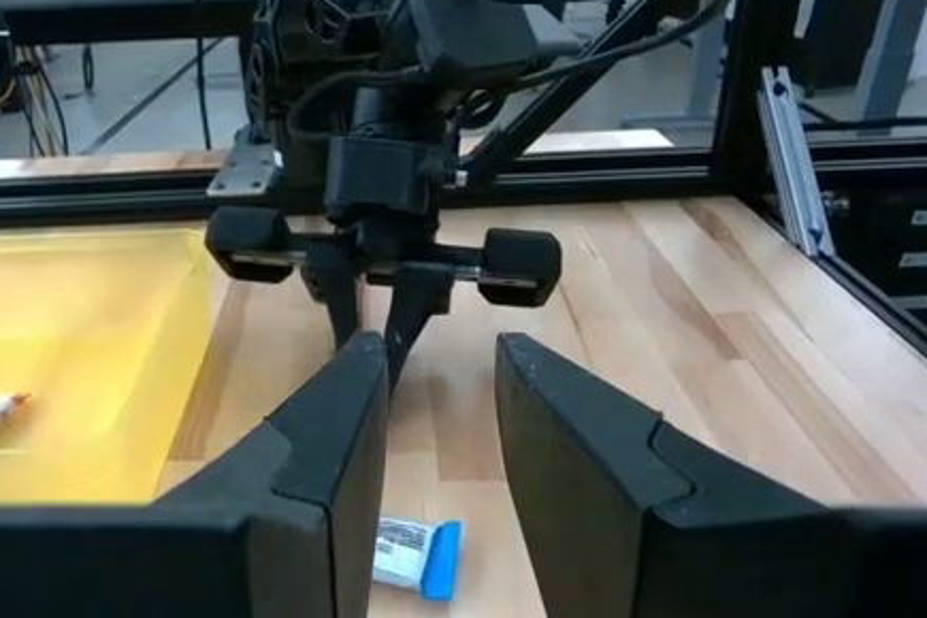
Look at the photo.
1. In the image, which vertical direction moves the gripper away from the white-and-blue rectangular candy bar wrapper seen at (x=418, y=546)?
Up.
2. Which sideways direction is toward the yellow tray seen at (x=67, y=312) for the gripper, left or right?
Left.
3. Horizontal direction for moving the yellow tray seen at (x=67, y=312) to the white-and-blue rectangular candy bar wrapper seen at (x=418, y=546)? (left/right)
Right.
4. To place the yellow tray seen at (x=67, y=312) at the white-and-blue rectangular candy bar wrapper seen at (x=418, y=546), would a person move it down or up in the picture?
Down.
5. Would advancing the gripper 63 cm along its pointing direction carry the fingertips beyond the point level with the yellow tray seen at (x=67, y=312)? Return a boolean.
True
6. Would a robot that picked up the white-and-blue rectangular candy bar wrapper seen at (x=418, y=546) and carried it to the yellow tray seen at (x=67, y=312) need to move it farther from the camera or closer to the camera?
Farther.
